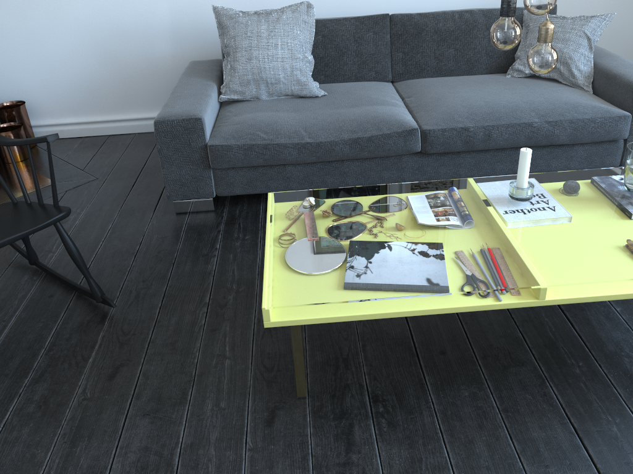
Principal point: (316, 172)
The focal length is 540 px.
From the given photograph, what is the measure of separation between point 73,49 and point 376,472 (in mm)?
2977

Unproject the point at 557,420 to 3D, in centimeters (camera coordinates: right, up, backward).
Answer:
(65, -67, -146)

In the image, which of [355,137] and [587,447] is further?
[355,137]

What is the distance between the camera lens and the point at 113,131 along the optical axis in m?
3.56

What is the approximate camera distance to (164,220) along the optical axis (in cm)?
253

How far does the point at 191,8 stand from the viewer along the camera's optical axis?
327 centimetres

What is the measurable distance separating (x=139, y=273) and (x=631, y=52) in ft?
10.8

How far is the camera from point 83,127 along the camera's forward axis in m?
3.54

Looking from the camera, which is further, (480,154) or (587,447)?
(480,154)

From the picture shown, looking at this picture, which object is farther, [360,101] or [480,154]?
[360,101]

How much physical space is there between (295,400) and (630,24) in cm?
322

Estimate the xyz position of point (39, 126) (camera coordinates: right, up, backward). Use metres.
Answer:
(-1.79, 0.29, -3.53)

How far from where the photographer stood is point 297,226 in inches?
478

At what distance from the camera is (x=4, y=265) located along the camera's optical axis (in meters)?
2.27

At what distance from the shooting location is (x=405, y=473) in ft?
4.42

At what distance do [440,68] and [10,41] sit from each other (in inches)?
101

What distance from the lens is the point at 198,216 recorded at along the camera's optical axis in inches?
100

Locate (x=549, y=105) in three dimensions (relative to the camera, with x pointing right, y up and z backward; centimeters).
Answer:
(108, 31, -252)

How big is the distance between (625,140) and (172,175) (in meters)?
2.10

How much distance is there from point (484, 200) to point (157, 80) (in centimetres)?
964

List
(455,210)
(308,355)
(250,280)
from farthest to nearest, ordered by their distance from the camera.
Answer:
(455,210) → (250,280) → (308,355)

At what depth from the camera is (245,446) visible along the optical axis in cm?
144

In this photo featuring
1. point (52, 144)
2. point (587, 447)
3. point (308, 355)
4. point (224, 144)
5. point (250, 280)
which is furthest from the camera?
point (52, 144)
